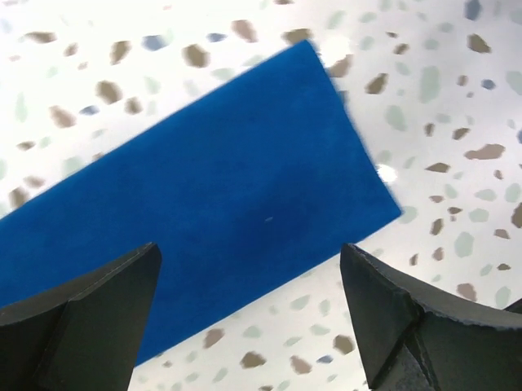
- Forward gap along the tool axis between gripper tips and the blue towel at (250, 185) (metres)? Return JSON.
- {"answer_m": 0.088}
